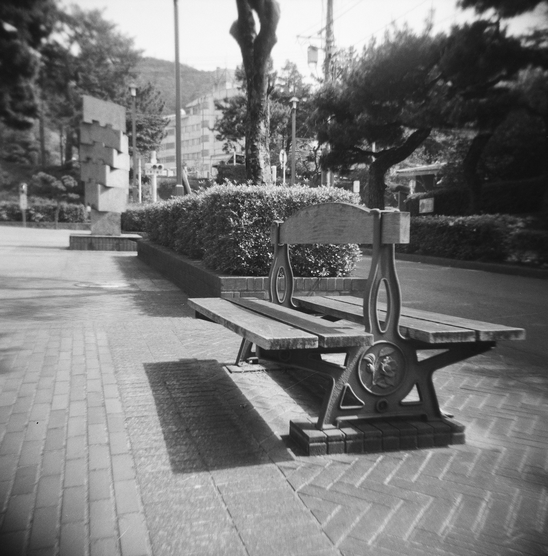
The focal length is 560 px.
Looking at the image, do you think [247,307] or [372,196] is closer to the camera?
[247,307]

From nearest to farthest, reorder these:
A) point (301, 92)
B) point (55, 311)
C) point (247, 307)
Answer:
point (247, 307) → point (55, 311) → point (301, 92)

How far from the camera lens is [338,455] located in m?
2.84

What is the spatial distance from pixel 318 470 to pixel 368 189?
910 inches

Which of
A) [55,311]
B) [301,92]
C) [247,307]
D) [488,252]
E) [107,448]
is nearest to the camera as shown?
[107,448]

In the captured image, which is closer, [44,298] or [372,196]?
[44,298]

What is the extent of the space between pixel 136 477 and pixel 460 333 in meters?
1.70

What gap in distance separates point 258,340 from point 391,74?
152 cm

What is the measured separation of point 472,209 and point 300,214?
193 centimetres

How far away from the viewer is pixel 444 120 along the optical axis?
1245 millimetres

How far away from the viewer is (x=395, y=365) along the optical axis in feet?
10.0

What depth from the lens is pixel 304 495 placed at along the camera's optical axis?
2.40 m

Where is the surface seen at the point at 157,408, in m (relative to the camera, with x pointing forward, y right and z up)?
(3.50, -0.72, -0.82)

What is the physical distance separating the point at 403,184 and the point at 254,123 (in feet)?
108

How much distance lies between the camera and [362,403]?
299cm

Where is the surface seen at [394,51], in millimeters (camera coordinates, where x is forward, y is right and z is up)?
(1357, 290, 548)

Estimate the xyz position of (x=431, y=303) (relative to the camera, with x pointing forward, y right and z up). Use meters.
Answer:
(8.15, 2.29, -0.37)

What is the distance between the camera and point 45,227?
1059mm

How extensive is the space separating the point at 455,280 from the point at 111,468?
1014 cm

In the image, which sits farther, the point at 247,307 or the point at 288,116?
the point at 288,116

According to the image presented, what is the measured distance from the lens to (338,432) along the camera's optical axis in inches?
113

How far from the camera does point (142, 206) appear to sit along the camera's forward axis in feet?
58.9

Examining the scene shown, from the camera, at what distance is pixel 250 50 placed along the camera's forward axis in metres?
3.19
